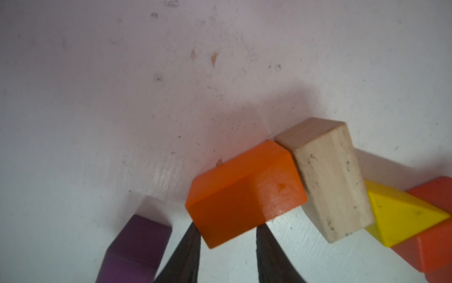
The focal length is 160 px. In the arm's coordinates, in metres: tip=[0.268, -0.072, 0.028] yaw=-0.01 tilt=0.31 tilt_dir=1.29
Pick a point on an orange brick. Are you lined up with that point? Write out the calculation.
Orange brick: pixel (244, 190)
Spot straight below the gripper: (226, 228)
Error right in the image ~ 0.009 m
Error up in the image ~ 0.028 m
Image right, in the arm's axes = (cos(yaw), sin(yaw)) = (cos(-0.01), sin(-0.01)) = (1.000, -0.010)
Image up, in the arm's axes = (-sin(yaw), cos(yaw)) = (0.010, 1.000)
Move = error right * image right + error up * image up = 0.009 * (1.000, -0.010) + 0.028 * (0.010, 1.000) = (0.009, 0.028) m
New position = tip + move = (0.268, -0.072) + (0.009, 0.028) = (0.277, -0.044) m
Length of the move = sqrt(0.009**2 + 0.028**2) = 0.029 m
Lined up (within 0.02 m)? 0.029 >= 0.02, so no
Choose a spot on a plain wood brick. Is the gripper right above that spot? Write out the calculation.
Plain wood brick: pixel (330, 181)
Spot straight below the gripper: (226, 228)
Error right in the image ~ 0.054 m
Error up in the image ~ 0.032 m
Image right, in the arm's axes = (cos(yaw), sin(yaw)) = (cos(-0.01), sin(-0.01)) = (1.000, -0.010)
Image up, in the arm's axes = (-sin(yaw), cos(yaw)) = (0.010, 1.000)
Move = error right * image right + error up * image up = 0.054 * (1.000, -0.010) + 0.032 * (0.010, 1.000) = (0.054, 0.031) m
New position = tip + move = (0.268, -0.072) + (0.054, 0.031) = (0.322, -0.041) m
Length of the move = sqrt(0.054**2 + 0.031**2) = 0.062 m
Lined up (within 0.02 m)? 0.062 >= 0.02, so no
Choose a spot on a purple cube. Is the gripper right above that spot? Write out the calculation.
Purple cube: pixel (139, 242)
Spot straight below the gripper: (226, 228)
Error right in the image ~ -0.052 m
Error up in the image ~ -0.008 m
Image right, in the arm's axes = (cos(yaw), sin(yaw)) = (cos(-0.01), sin(-0.01)) = (1.000, -0.010)
Image up, in the arm's axes = (-sin(yaw), cos(yaw)) = (0.010, 1.000)
Move = error right * image right + error up * image up = -0.052 * (1.000, -0.010) + (-0.008) * (0.010, 1.000) = (-0.052, -0.007) m
New position = tip + move = (0.268, -0.072) + (-0.052, -0.007) = (0.216, -0.079) m
Length of the move = sqrt((-0.052)**2 + (-0.007)**2) = 0.052 m
Lined up (within 0.02 m)? 0.052 >= 0.02, so no
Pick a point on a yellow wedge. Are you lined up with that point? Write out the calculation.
Yellow wedge: pixel (401, 218)
Spot straight below the gripper: (226, 228)
Error right in the image ~ 0.099 m
Error up in the image ~ 0.010 m
Image right, in the arm's axes = (cos(yaw), sin(yaw)) = (cos(-0.01), sin(-0.01)) = (1.000, -0.010)
Image up, in the arm's axes = (-sin(yaw), cos(yaw)) = (0.010, 1.000)
Move = error right * image right + error up * image up = 0.099 * (1.000, -0.010) + 0.010 * (0.010, 1.000) = (0.099, 0.009) m
New position = tip + move = (0.268, -0.072) + (0.099, 0.009) = (0.367, -0.063) m
Length of the move = sqrt(0.099**2 + 0.009**2) = 0.099 m
Lined up (within 0.02 m)? 0.099 >= 0.02, so no
